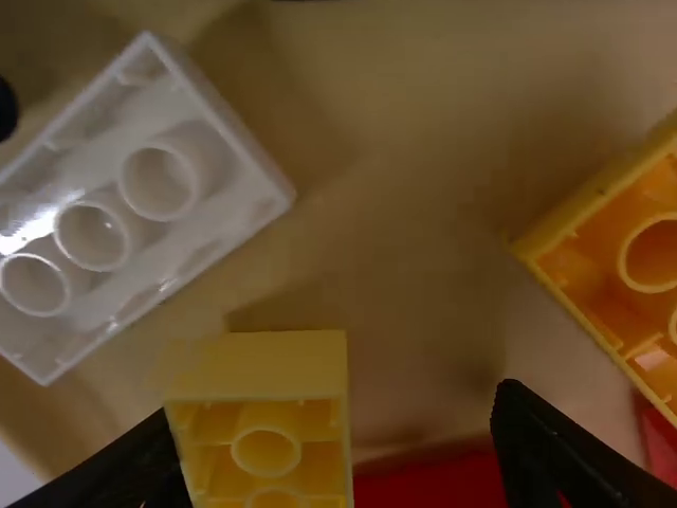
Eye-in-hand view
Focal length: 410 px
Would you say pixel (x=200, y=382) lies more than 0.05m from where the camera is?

yes

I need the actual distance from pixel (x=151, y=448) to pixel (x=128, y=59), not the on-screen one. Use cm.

6.0

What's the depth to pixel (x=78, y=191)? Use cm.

7.6

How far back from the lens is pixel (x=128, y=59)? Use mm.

62

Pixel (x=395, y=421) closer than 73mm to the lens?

no

